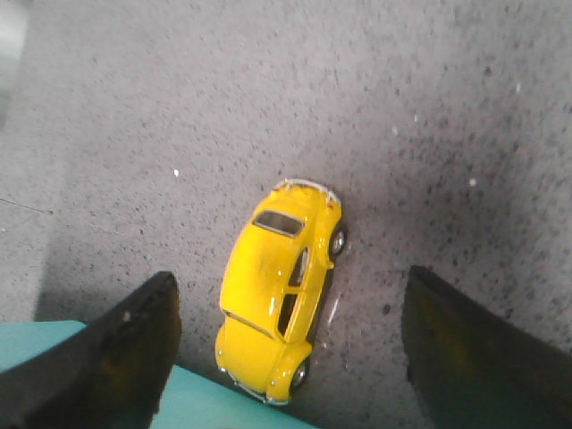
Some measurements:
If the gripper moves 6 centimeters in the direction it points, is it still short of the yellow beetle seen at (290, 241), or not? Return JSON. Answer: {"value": true}
